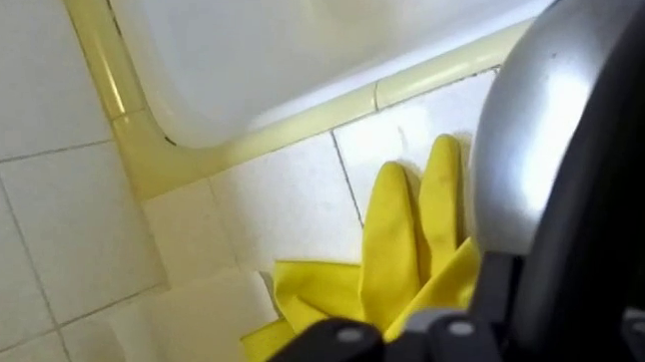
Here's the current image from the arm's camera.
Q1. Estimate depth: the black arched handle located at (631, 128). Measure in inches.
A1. 4

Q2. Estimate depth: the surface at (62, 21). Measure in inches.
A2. 21

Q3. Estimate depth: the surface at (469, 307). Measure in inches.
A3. 5

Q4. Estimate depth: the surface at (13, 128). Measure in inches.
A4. 19

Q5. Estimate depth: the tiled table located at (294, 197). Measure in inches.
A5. 18

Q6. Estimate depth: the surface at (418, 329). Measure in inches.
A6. 5

